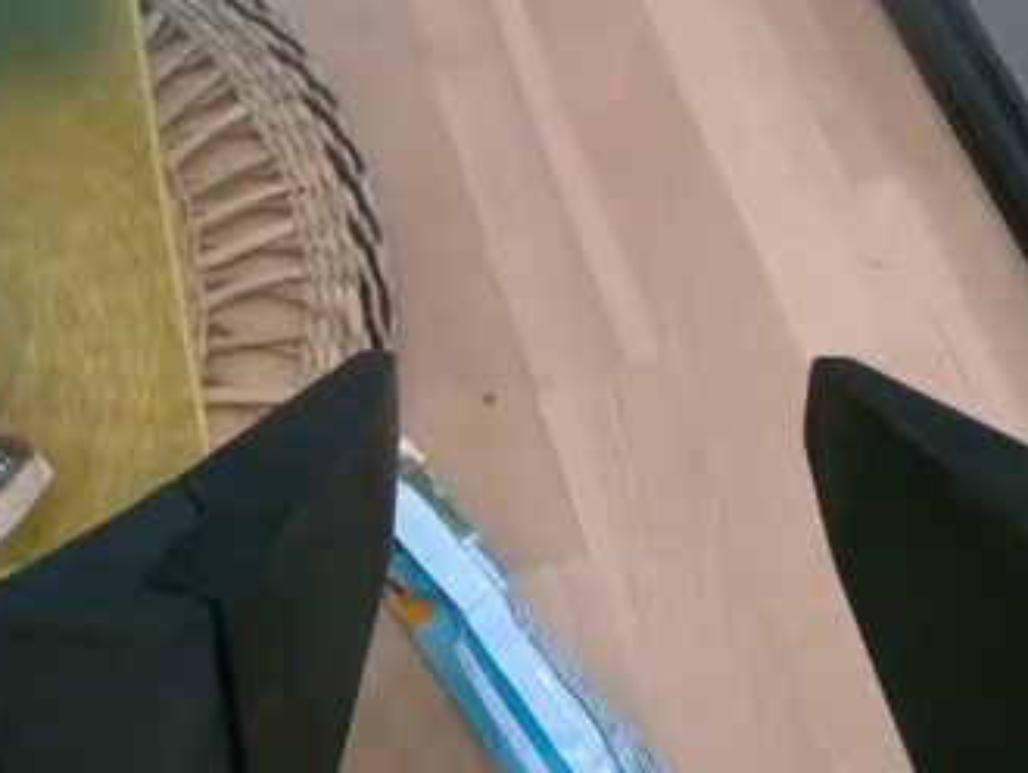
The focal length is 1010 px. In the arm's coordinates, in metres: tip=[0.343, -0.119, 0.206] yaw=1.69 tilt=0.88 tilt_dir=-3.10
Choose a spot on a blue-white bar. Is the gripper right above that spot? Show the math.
Blue-white bar: at (506, 643)
Where the gripper would land: (480, 668)
Error right in the picture ≈ 0.007 m
Error up in the picture ≈ 0.006 m
Picture right, in the arm's axes = (cos(yaw), sin(yaw)) = (cos(1.69), sin(1.69)) = (-0.119, 0.993)
Picture up, in the arm's axes = (-sin(yaw), cos(yaw)) = (-0.993, -0.119)
Move = error right * picture right + error up * picture up = 0.007 * (-0.119, 0.993) + 0.006 * (-0.993, -0.119) = (-0.007, 0.006) m
Goal = tip + move = (0.343, -0.119) + (-0.007, 0.006) = (0.336, -0.113) m
Distance to move = sqrt((-0.007)^2 + 0.006^2) = 0.009 m
Lined up (within 0.02 m)? 0.009 < 0.02, so yes
